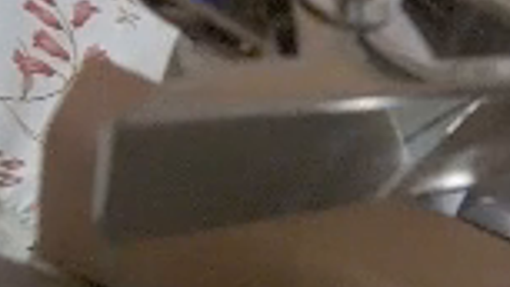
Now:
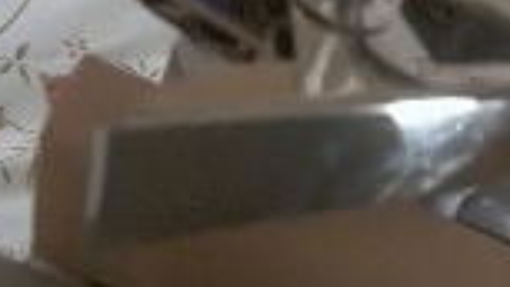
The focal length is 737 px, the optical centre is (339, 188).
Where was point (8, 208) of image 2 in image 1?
out of view
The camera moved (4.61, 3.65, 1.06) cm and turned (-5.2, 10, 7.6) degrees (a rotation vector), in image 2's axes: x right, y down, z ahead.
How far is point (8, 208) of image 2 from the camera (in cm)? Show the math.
Match in image 1: out of view, so can't triangulate
Depth: about 61.4 cm
